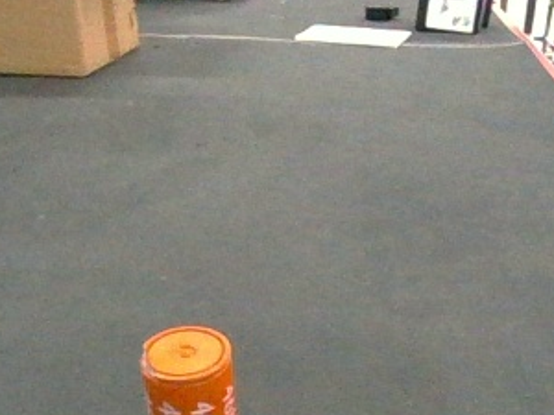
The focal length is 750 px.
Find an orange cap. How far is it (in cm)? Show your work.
Position in the image: (191, 412)
Opposite edges: (150, 414), (236, 406)
Apparent span = √((236 - 150)² + (414 - 406)²) = 86 px
Physical span ≈ 4.4 cm
Distance = focal length × physical span / apparent span = 750 × 4.4 / 86 = 38.4 cm
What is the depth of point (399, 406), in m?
0.474
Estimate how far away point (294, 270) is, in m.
0.632
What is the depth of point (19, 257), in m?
0.641
